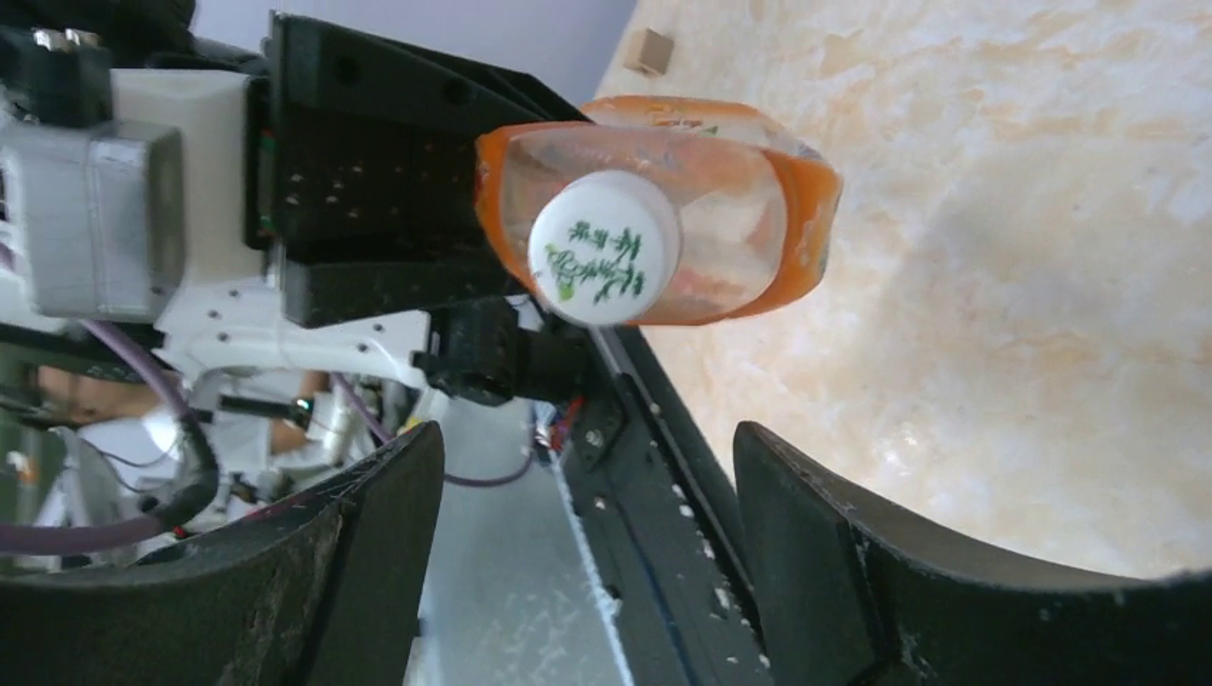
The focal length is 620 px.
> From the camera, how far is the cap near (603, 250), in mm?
about 122 mm
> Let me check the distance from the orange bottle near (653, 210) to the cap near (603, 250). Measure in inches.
about 0.5 in
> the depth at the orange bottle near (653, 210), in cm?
about 12.1 cm
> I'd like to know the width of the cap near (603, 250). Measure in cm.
about 3.2 cm
